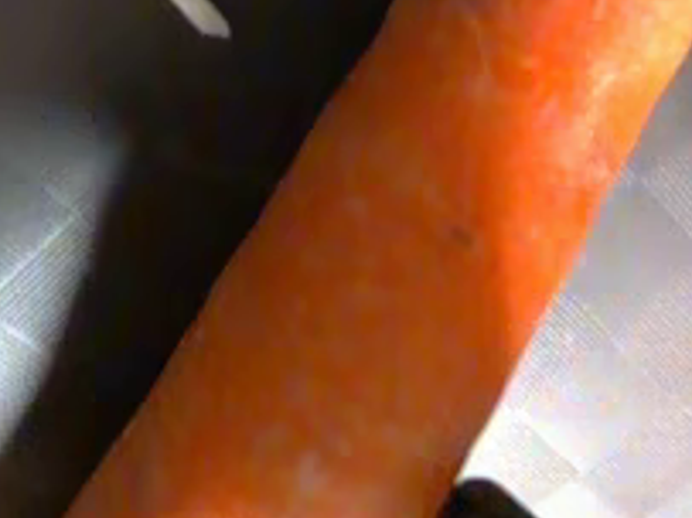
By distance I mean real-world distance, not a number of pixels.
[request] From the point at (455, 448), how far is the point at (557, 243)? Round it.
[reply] roughly 2 centimeters
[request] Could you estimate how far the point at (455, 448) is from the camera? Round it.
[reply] roughly 9 centimeters
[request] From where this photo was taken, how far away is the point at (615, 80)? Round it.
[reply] roughly 8 centimeters
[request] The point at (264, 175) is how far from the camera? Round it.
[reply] roughly 10 centimeters
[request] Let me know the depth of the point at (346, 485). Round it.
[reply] roughly 9 centimeters
